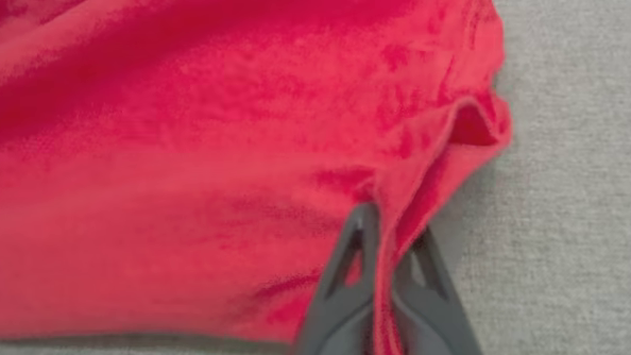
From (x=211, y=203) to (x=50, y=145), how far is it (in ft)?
0.249

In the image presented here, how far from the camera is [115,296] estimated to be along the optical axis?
0.148m

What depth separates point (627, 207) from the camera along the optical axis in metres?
0.143

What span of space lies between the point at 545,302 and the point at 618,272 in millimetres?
23

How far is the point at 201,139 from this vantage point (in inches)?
7.20

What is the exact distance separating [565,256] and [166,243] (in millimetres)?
111

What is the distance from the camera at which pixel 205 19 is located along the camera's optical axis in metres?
0.196

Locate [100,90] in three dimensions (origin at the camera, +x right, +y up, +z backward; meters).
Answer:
(-0.075, 0.031, -0.198)

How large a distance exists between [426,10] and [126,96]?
0.376 ft

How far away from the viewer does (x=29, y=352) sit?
0.151 m

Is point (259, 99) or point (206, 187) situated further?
point (259, 99)

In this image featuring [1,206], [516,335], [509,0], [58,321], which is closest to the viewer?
[516,335]

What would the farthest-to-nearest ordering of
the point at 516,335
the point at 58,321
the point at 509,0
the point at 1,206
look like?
1. the point at 509,0
2. the point at 1,206
3. the point at 58,321
4. the point at 516,335

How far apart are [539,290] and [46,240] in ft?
0.458

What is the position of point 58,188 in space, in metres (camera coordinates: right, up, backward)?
(-0.082, -0.004, -0.181)

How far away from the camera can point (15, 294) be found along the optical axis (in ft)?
0.508

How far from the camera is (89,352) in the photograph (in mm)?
147

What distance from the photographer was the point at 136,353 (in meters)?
0.144

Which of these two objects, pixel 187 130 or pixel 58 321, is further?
pixel 187 130

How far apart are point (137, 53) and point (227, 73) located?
0.105 feet

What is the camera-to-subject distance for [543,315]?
0.128 meters

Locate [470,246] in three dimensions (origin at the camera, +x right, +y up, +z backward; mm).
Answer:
(44, -19, -144)
